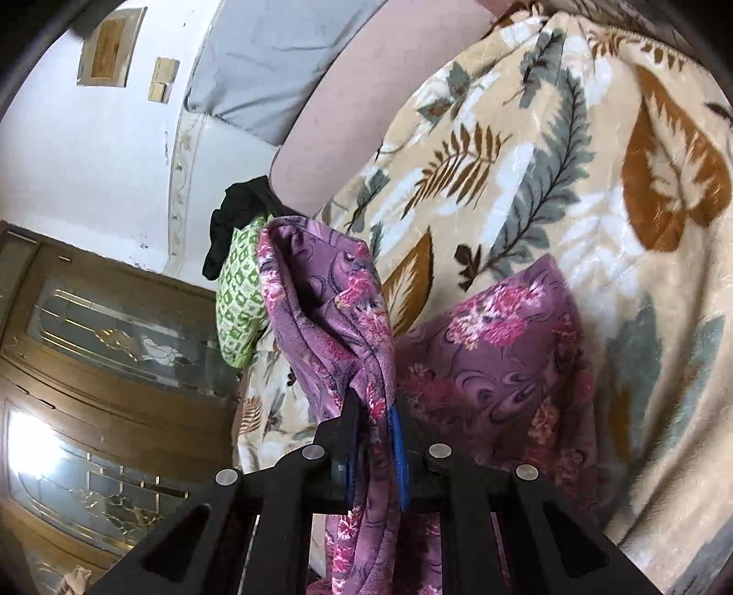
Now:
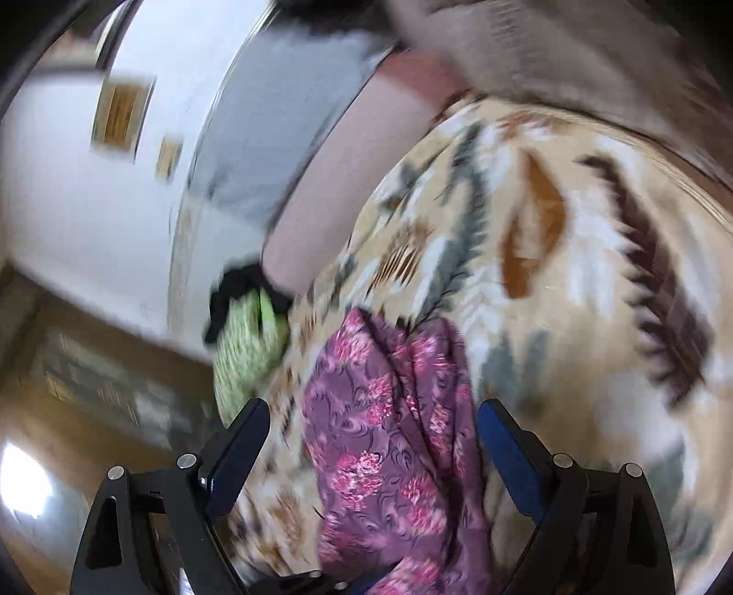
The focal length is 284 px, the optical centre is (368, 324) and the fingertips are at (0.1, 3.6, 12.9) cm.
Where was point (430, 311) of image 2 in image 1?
[514, 242]
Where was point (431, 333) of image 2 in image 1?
[535, 277]
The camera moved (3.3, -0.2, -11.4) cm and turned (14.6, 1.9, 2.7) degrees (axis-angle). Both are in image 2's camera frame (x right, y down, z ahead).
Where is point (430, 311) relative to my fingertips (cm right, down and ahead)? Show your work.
In image 1: (514, 242)
Lens distortion: too large to triangulate
Depth by eye: about 32.4 cm
Right of the camera: about 7.2 cm
Down from the camera: about -1.6 cm
From the fingertips = (right, down, depth) - fingertips = (7.2, -1.6, 32.4) - (0.1, 3.6, 12.9) = (7.1, -5.2, 19.5) cm
Between the fingers? no
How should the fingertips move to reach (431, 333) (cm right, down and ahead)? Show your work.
In image 1: (535, 277)
Lens distortion: too large to triangulate
Depth by eye: about 26.2 cm
Right of the camera = (x - centre x) * depth / focal length = (431 - 368) * 26.2 / 284 = 5.8 cm
Down from the camera = (y - centre y) * depth / focal length = (333 - 324) * 26.2 / 284 = 0.8 cm
From the fingertips = (right, down, depth) - fingertips = (5.8, 0.8, 26.2) - (0.1, 3.6, 12.9) = (5.7, -2.8, 13.3) cm
Between the fingers? no
